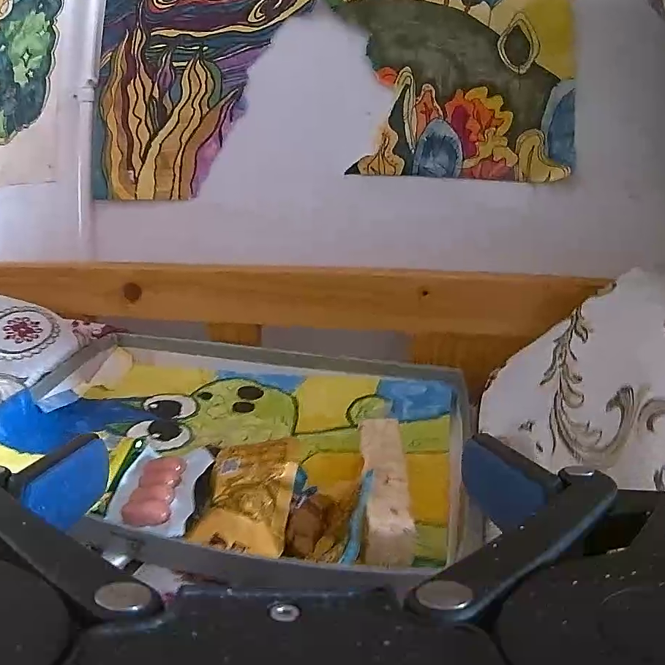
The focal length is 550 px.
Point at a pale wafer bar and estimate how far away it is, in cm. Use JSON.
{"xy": [385, 483], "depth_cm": 30.4}
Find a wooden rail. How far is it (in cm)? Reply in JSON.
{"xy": [279, 297], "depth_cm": 50.4}
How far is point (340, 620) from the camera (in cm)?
5.0
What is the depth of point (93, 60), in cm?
56.1
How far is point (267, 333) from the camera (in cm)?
51.7
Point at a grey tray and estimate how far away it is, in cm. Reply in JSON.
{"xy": [249, 565], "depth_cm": 26.2}
